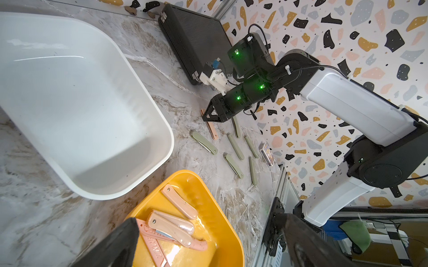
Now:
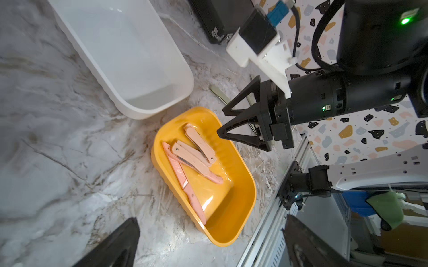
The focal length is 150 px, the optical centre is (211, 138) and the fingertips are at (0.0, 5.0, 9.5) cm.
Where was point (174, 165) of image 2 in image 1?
[149, 244]
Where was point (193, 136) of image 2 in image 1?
[172, 197]
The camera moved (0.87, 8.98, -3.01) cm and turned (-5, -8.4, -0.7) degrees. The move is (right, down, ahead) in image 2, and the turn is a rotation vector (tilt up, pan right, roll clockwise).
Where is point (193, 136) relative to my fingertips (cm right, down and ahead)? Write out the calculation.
Match in image 1: (172, 197)
Lens distortion: small, but non-square pixels can throw off triangulation
Estimated depth ≈ 34.3 cm
Right of the camera = (x - centre x) × depth / focal length = (193 - 211) × 34.3 / 150 = -4.1 cm
Down from the camera = (y - centre y) × depth / focal length = (136 - 138) × 34.3 / 150 = -0.5 cm
Offset = (right, down, depth) - fingertips = (-4.1, -0.5, 34.3) - (0.0, 5.0, 9.5) = (-4.1, -5.5, 24.8) cm
Is that point where the fingertips would close? no
